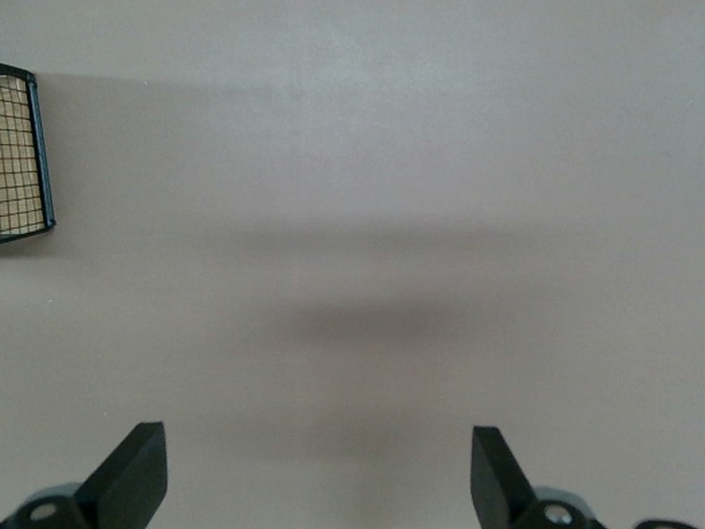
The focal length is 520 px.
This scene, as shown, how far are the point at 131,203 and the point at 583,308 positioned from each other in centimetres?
48.5

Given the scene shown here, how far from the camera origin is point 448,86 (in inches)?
19.75

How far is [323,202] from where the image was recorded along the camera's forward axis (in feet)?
1.74

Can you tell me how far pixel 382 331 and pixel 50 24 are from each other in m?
0.45

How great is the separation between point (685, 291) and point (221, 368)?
503 mm

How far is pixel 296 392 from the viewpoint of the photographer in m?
0.58

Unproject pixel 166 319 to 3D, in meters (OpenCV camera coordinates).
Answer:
(-0.199, 0.059, 0.561)

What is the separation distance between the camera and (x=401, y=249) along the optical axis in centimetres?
53.8

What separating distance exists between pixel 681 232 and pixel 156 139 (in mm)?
544

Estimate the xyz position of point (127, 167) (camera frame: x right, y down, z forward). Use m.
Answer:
(-0.228, -0.098, 0.525)

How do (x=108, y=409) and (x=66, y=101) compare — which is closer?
(x=66, y=101)

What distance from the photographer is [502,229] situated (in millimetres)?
532

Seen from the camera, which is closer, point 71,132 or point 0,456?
point 71,132

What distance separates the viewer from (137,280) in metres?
0.55

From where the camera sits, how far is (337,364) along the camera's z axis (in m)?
0.57

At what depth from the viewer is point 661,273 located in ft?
1.77

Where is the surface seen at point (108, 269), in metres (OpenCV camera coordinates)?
(-0.257, 0.005, 0.549)

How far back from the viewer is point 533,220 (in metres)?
0.53

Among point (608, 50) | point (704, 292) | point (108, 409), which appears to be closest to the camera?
point (608, 50)

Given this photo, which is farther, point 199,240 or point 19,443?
point 19,443

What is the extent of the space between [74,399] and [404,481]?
15.02 inches

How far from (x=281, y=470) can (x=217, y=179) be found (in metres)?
0.33

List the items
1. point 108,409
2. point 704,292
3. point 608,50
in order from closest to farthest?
point 608,50
point 704,292
point 108,409
